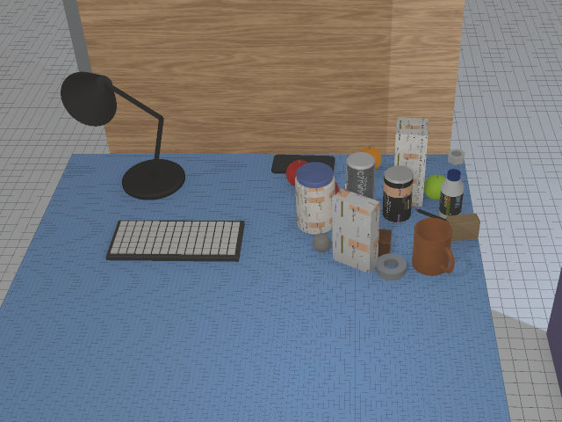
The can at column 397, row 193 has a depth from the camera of 1.83 m.
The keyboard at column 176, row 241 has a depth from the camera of 1.85 m.
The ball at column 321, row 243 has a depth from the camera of 1.80 m.
